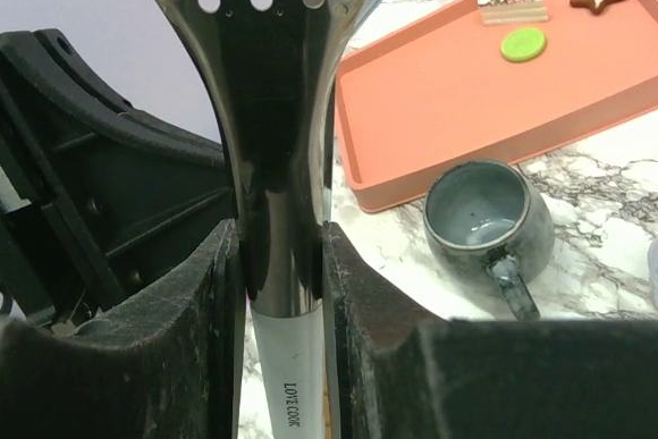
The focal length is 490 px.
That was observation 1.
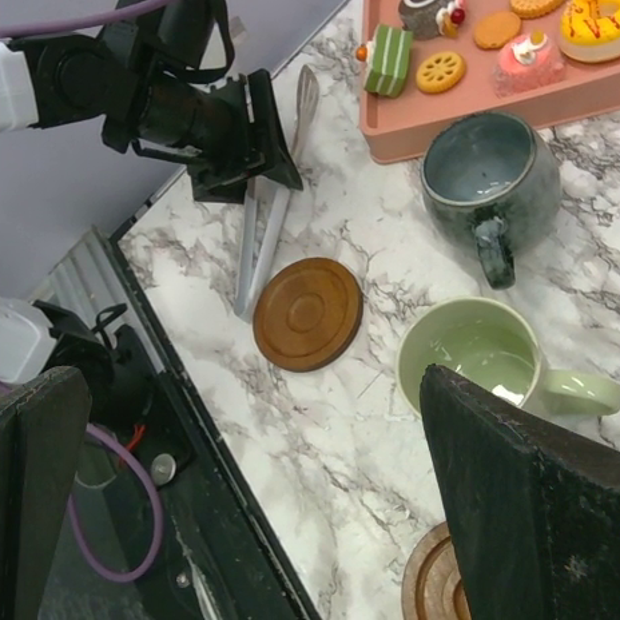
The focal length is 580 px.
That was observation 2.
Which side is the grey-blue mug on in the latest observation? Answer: right
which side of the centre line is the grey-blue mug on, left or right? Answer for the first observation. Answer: right
